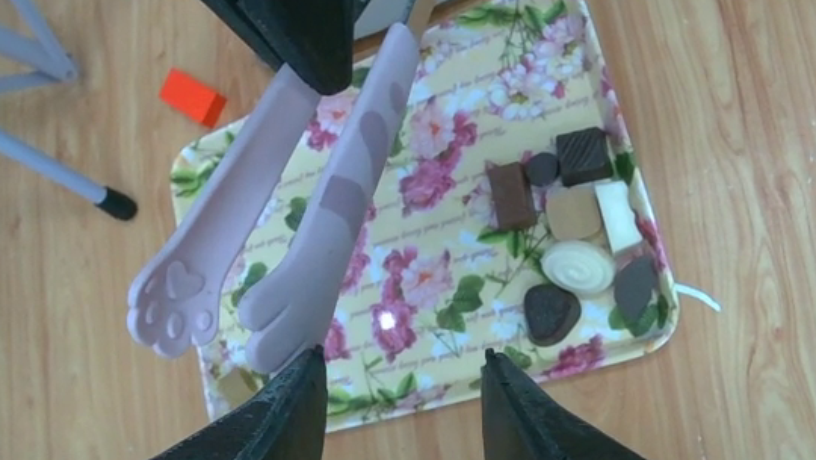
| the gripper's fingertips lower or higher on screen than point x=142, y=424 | higher |
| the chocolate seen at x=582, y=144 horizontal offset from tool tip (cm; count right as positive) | 9.1 |
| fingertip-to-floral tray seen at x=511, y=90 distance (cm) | 26.9 |
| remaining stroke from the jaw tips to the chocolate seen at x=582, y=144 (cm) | 19.3 |
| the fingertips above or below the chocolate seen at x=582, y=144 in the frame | below |
